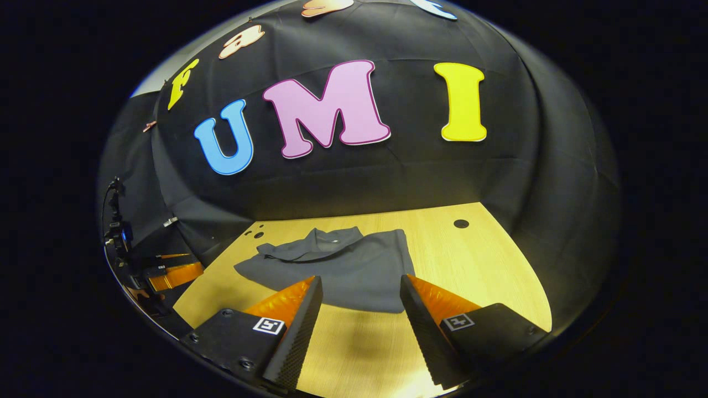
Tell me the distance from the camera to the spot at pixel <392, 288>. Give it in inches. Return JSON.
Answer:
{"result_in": 14.0}
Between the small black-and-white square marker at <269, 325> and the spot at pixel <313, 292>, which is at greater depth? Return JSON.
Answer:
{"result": "spot at pixel <313, 292>"}
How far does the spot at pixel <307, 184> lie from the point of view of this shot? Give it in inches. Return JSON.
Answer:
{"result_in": 25.0}
